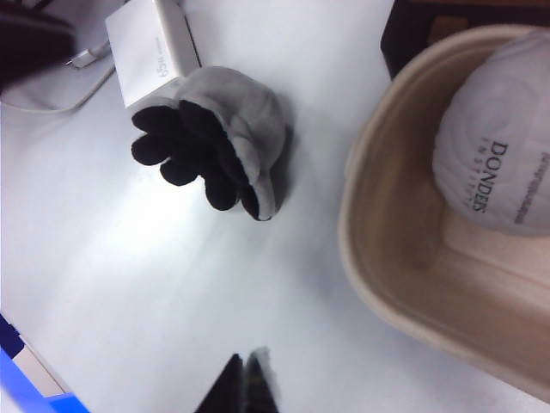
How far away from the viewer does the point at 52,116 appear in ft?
1.012

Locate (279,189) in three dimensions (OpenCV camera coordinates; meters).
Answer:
(0.000, -0.009, 0.223)

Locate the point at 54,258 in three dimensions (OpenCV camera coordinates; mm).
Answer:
(-165, 39, 288)

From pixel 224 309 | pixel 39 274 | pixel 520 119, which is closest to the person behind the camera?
pixel 520 119

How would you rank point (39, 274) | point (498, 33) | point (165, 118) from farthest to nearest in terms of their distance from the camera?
point (39, 274), point (165, 118), point (498, 33)

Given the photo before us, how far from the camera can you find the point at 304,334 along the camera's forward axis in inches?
8.11

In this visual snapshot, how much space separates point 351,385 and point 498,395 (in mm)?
65

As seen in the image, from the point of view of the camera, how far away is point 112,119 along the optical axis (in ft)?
0.926

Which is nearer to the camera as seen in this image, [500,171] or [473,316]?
[500,171]

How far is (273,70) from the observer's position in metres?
0.234

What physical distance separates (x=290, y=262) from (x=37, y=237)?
0.681 feet

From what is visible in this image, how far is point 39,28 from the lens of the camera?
0.435 feet

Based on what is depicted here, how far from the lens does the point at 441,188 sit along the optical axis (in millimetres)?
156

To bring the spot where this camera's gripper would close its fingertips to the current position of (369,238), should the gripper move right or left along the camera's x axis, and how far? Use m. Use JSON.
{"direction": "right", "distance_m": 0.046}

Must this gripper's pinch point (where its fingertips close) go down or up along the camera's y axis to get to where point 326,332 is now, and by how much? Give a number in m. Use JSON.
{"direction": "down", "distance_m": 0.028}

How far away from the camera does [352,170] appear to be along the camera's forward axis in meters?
0.157

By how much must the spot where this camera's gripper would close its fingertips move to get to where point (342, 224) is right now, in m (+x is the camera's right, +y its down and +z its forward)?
(0.034, -0.030, 0.061)

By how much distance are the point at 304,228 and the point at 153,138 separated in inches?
3.57

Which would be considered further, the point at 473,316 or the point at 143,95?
the point at 143,95

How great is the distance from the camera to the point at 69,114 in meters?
0.301

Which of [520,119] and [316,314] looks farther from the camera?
[316,314]

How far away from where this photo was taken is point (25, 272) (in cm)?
29.8

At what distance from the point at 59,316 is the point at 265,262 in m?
0.166

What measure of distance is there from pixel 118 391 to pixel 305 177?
180 mm

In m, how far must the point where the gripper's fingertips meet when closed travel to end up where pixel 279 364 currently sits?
0.124

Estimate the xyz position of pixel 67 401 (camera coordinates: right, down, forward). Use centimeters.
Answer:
(-14.5, 13.4, 26.8)

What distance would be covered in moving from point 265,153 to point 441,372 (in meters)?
0.130
